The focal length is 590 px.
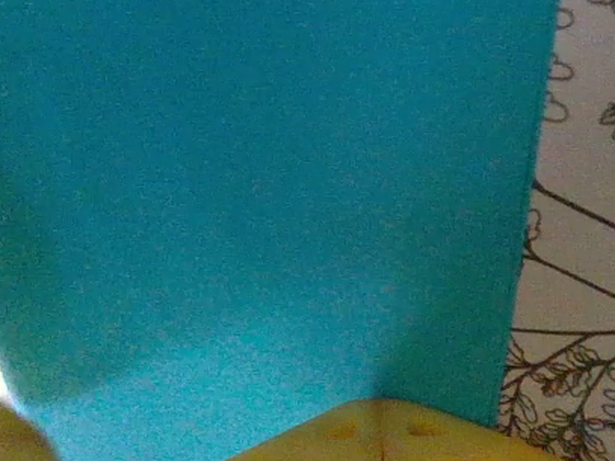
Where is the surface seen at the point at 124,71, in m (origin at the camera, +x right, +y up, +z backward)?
(-0.027, 0.024, -0.091)

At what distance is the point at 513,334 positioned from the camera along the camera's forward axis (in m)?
0.070

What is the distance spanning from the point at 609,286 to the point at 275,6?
1.91 inches

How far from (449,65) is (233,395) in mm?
75

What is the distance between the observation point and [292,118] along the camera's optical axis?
7.4cm

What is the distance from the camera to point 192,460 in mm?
129

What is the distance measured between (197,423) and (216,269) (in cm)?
4.1

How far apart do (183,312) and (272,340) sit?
0.021 meters

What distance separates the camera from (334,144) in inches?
2.84

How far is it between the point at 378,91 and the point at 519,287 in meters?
0.028

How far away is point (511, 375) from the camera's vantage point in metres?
0.072

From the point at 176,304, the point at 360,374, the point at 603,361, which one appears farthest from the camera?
the point at 176,304

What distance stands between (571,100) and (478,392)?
0.041 meters

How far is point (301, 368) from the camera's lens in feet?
0.316

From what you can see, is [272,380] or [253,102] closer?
[253,102]

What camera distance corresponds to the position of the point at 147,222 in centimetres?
10.5

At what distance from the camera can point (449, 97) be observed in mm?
60

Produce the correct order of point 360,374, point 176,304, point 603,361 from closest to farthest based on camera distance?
point 603,361
point 360,374
point 176,304

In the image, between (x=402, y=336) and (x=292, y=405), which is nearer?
(x=402, y=336)

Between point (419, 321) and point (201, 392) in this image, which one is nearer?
point (419, 321)

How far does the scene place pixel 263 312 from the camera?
0.313ft

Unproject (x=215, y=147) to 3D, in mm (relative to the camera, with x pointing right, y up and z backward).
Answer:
(-13, 12, -86)

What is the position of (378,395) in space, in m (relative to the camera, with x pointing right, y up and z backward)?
(0.011, -0.024, -0.088)
